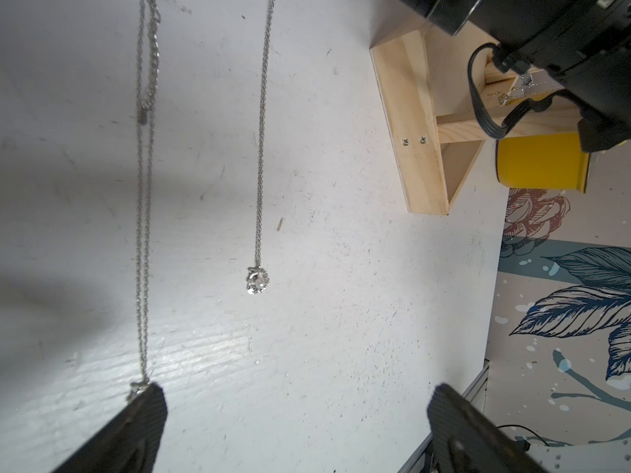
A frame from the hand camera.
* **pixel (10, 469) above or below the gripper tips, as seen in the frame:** below
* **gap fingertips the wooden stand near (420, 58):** 21.7 cm
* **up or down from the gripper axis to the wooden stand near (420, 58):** up
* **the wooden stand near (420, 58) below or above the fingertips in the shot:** above
